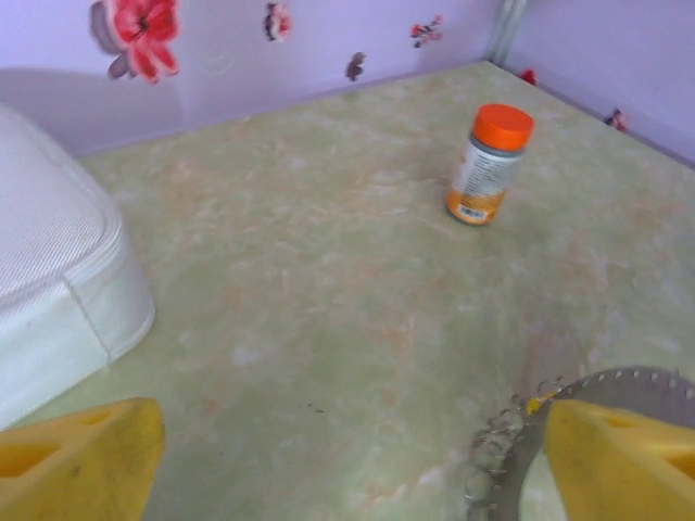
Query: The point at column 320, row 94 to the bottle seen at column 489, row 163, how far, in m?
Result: That's roughly 0.33 meters.
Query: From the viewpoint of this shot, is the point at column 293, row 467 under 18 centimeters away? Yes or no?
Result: no
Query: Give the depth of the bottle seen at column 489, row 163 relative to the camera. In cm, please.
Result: The camera is 38 centimeters from the bottle seen at column 489, row 163.
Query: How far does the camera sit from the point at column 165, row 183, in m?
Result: The point at column 165, row 183 sits about 0.43 meters away.
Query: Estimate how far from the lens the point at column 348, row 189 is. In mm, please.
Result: Looks like 459 millimeters.
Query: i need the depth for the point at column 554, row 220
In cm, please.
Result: I'd say 46 centimeters.
